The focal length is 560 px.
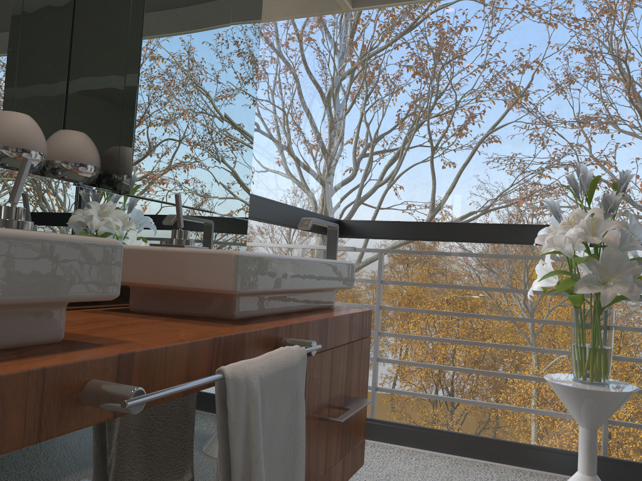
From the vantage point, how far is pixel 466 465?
2.44m

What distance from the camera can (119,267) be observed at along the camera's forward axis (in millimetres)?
793

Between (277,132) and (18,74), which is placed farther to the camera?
(277,132)

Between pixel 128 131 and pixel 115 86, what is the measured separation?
0.42ft

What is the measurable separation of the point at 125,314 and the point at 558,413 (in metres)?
5.45

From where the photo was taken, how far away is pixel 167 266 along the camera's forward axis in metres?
1.15

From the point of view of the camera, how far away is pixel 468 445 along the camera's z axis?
255cm

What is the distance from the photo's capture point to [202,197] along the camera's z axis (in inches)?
65.1

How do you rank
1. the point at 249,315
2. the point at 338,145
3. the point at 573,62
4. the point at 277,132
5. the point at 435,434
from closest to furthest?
the point at 249,315 → the point at 435,434 → the point at 573,62 → the point at 338,145 → the point at 277,132

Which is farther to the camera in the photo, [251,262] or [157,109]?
[157,109]

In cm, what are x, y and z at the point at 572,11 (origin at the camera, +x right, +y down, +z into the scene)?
(210, -187, 464)

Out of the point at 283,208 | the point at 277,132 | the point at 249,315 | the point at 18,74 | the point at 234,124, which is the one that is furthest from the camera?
the point at 277,132

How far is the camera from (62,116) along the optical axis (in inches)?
57.4

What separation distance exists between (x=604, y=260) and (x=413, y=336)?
16.9ft

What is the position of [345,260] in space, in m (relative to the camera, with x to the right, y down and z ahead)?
(0.24, 0.24, 5.33)

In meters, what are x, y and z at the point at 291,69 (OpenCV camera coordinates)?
(-0.58, -3.29, 11.01)

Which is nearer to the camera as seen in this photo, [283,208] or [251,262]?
[251,262]

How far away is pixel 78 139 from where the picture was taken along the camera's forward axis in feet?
4.24

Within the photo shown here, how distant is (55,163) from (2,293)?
0.72 m

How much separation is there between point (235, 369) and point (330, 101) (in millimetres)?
13200

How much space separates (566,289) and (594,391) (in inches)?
13.9

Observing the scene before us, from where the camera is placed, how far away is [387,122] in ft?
17.4

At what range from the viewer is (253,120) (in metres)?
1.96
